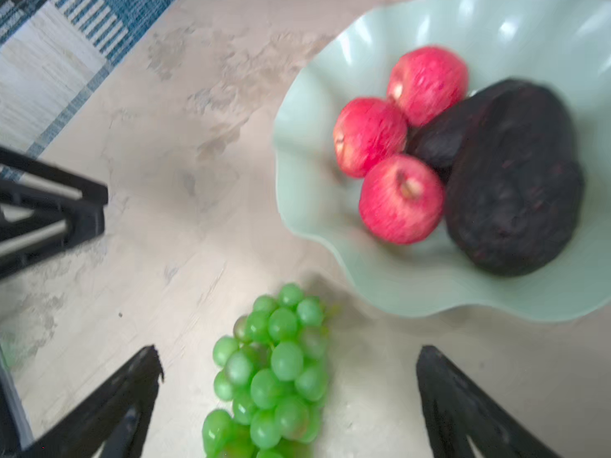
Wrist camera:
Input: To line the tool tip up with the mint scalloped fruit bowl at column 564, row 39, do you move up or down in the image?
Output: Up.
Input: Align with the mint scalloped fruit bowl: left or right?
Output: Right.
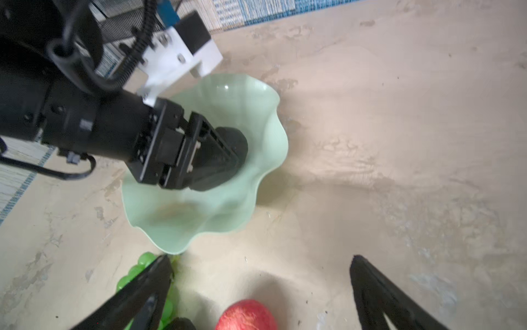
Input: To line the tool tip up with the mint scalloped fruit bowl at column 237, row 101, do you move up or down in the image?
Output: Up.
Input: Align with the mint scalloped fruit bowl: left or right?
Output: Left.
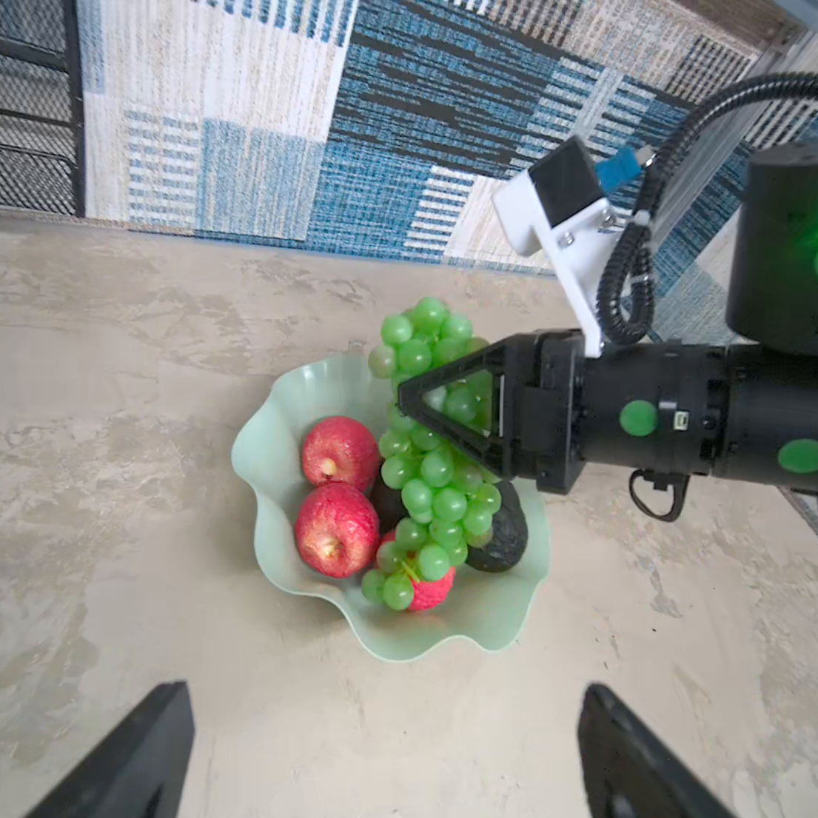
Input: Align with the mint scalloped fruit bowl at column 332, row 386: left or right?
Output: Left.
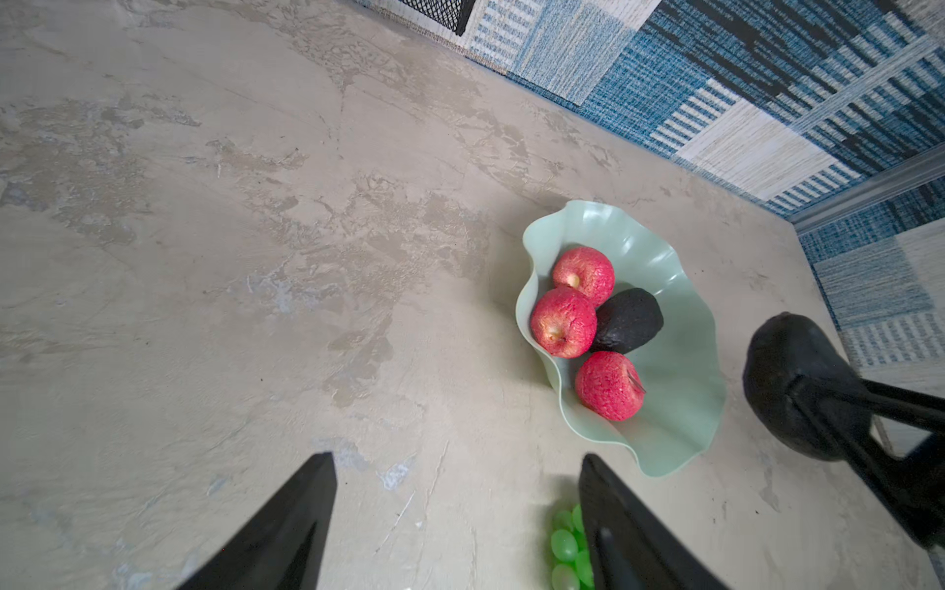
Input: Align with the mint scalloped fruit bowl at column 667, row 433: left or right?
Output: Right.
